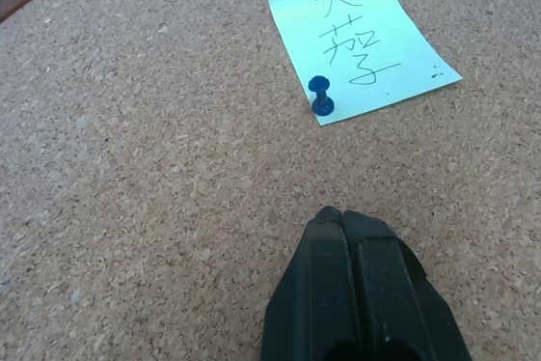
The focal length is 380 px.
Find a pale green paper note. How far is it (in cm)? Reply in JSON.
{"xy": [345, 30], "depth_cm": 15.4}
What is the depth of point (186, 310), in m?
0.101
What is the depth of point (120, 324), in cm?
10.0
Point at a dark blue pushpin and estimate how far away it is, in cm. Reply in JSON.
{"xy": [318, 84], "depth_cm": 12.2}
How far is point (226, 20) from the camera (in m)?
0.164
